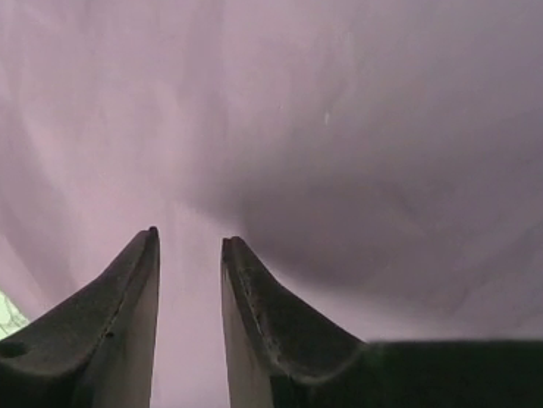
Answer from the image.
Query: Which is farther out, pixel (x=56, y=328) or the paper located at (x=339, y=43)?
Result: The paper located at (x=339, y=43)
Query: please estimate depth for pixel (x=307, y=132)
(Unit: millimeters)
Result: 163 millimeters
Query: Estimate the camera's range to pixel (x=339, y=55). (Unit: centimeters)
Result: 15.2 centimeters
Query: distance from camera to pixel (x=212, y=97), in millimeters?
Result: 173 millimeters
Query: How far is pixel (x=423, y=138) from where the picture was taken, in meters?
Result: 0.150 meters
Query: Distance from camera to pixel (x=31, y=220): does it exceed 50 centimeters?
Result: No
